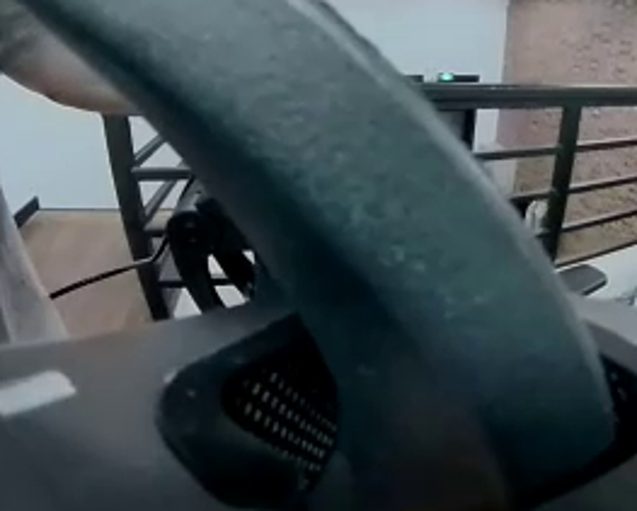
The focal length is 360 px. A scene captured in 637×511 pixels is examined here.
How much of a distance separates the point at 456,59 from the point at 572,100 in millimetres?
5568

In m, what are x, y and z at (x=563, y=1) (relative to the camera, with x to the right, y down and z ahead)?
(3.416, -3.524, 3.560)

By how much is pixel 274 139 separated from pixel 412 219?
0.03 metres

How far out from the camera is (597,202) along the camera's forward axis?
4009mm

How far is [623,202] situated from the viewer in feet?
11.60

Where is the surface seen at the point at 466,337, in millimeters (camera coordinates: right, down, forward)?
(26, 16, 67)

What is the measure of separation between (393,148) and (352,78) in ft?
0.05

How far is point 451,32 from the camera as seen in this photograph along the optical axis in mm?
5116

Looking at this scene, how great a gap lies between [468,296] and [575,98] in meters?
1.23

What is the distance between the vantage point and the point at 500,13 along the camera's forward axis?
4.85 m

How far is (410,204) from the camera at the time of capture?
2.38 inches

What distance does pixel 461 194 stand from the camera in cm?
5.9

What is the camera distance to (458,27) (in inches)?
199.13

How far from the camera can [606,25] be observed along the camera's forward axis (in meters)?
2.97

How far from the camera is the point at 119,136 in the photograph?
3.101ft

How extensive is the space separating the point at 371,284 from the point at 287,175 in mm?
24

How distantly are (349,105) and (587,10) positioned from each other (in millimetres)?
5599

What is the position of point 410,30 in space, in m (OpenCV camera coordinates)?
(1.359, -3.652, 5.137)
